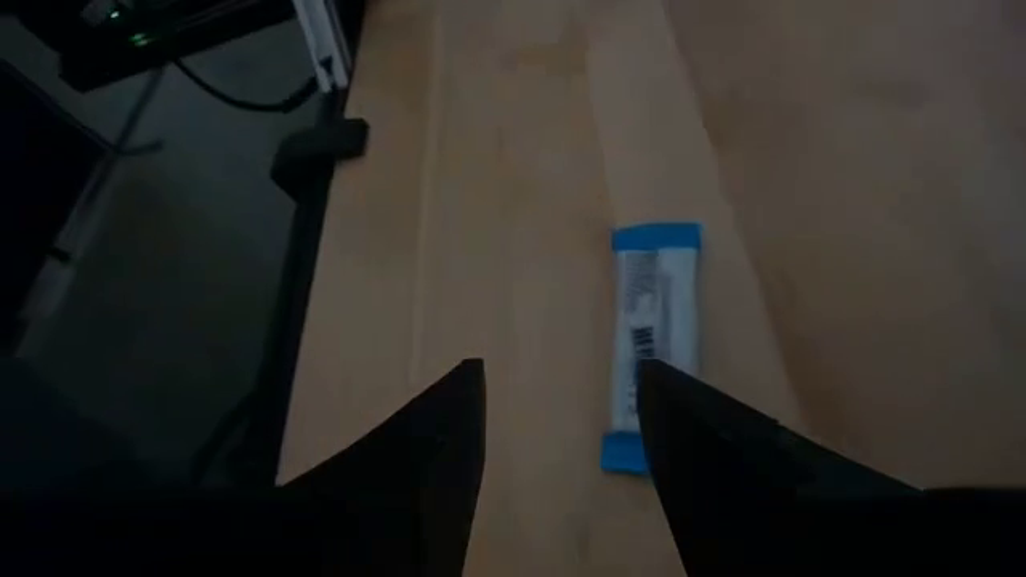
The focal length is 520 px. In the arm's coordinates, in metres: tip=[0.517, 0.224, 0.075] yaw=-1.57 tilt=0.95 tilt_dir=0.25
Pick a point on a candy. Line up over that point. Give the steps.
Candy: pixel (658, 335)
Going straight down, the gripper lands at: (622, 457)
Offset right in the image ≈ 0.017 m
Offset up in the image ≈ 0.037 m
Image right, in the arm's axes = (cos(yaw), sin(yaw)) = (cos(-1.57), sin(-1.57)) = (0.001, -1.000)
Image up, in the arm's axes = (-sin(yaw), cos(yaw)) = (1.000, 0.001)
Move = offset right * image right + offset up * image up = 0.017 * (0.001, -1.000) + 0.037 * (1.000, 0.001) = (0.037, -0.017) m
Target = tip + move = (0.517, 0.224) + (0.037, -0.017) = (0.554, 0.207) m
Length of the move = sqrt(0.037^2 + (-0.017)^2) = 0.041 m
Lined up before the move (within 0.02 m)? 0.041 >= 0.02, so no
